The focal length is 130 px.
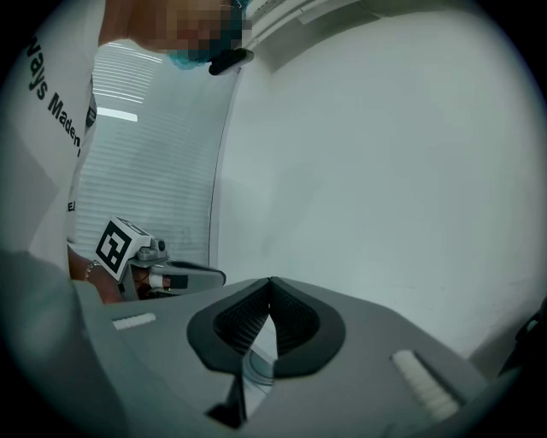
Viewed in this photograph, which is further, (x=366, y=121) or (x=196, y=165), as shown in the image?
(x=196, y=165)

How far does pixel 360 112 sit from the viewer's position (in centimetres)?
40.5

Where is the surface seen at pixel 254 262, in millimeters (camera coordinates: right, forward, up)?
(-82, 530, -191)

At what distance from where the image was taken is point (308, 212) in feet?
1.510

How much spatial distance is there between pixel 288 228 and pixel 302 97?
0.679 m

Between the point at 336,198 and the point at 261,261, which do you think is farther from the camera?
the point at 261,261

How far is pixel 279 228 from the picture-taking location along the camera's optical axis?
1.646 feet

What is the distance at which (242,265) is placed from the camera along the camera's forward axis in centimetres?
54.4

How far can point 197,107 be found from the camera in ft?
1.635

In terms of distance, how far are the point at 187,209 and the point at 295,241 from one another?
48.0cm

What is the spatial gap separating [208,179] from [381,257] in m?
0.782

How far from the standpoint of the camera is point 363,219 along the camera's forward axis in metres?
0.388

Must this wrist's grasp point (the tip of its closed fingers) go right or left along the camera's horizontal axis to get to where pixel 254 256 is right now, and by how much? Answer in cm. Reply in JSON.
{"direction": "left", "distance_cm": 7.5}

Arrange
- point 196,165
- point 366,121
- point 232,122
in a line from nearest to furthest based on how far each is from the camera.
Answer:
point 366,121, point 196,165, point 232,122

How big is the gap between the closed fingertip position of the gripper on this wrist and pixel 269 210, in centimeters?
43.1

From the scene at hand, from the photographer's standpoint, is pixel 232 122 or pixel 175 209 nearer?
pixel 175 209

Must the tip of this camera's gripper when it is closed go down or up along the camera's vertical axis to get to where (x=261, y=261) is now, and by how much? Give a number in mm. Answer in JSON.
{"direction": "down", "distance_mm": 129}

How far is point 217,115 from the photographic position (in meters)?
0.582

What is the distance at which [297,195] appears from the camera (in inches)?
19.05

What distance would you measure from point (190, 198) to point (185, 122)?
0.385 m

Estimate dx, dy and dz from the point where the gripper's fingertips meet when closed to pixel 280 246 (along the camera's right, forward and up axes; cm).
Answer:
(3.5, 38.5, -6.1)

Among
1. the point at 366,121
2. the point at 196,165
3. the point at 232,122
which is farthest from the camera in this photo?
the point at 232,122

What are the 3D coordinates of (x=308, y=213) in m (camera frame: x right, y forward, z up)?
(0.125, 0.460, 0.014)

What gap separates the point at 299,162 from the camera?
0.495m

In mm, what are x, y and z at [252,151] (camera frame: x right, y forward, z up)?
(-104, 594, 323)

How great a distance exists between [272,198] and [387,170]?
0.451m

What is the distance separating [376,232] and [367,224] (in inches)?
1.65
